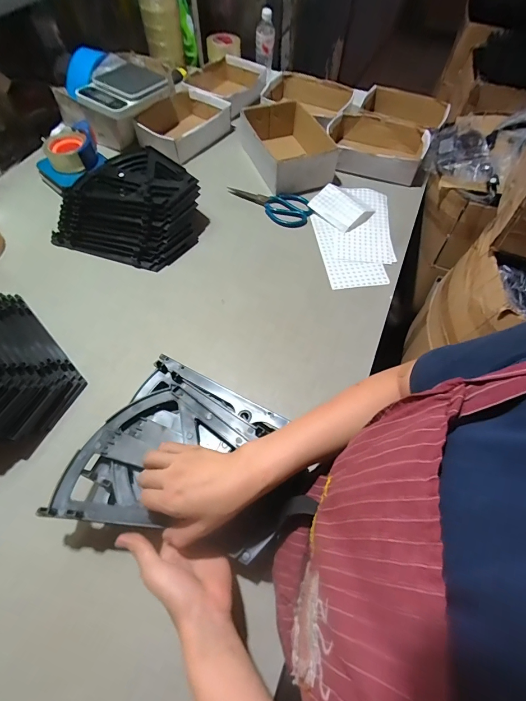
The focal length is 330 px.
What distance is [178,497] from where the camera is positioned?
0.354 meters

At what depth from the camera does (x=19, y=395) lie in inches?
19.43

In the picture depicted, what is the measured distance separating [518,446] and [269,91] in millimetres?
1280

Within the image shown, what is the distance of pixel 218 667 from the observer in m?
0.306

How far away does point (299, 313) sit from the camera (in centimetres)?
67.2

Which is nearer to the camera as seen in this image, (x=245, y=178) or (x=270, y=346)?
(x=270, y=346)

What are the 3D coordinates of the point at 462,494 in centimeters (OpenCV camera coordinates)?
(10.5, 7.6, 17.6)

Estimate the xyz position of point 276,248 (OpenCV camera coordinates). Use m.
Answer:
(0.029, -0.222, 0.729)

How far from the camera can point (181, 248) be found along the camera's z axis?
73.1 centimetres

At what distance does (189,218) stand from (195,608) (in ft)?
2.249

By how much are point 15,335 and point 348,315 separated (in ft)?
1.989

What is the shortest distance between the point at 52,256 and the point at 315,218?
0.594 metres

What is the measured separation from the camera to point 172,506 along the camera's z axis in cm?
35.4

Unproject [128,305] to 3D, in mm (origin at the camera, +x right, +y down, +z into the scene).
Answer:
(-265, -88, 661)

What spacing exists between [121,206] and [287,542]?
0.695 meters

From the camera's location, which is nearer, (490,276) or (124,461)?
(124,461)

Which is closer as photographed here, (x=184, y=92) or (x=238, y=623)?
(x=238, y=623)

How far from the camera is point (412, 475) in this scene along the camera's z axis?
205 mm

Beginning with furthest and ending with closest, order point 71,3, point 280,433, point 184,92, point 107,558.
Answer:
point 71,3, point 184,92, point 107,558, point 280,433

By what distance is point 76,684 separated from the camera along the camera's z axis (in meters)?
0.378

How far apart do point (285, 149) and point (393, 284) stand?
0.647m

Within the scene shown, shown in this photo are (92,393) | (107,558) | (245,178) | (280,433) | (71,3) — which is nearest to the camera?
(280,433)

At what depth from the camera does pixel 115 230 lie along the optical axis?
2.335 feet
